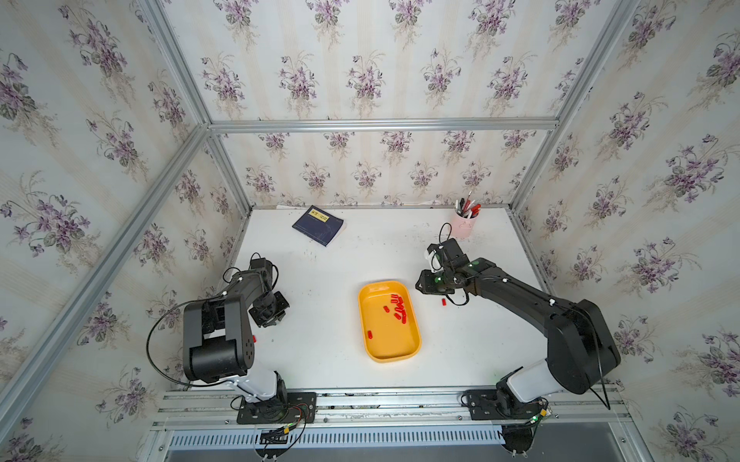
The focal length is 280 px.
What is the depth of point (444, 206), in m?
1.27
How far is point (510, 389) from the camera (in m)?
0.65
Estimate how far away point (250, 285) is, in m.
0.60
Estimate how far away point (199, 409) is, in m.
0.76
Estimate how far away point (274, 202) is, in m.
1.24
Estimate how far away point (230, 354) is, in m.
0.45
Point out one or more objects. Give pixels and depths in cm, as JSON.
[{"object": "red pens in cup", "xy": [466, 207], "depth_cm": 108.6}, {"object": "aluminium front rail frame", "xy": [186, 418], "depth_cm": 73.6}, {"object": "dark blue notebook", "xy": [324, 227], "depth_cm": 114.3}]
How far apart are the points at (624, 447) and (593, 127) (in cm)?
88.1
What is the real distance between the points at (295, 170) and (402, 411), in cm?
91.0
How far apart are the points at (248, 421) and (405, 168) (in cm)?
96.6
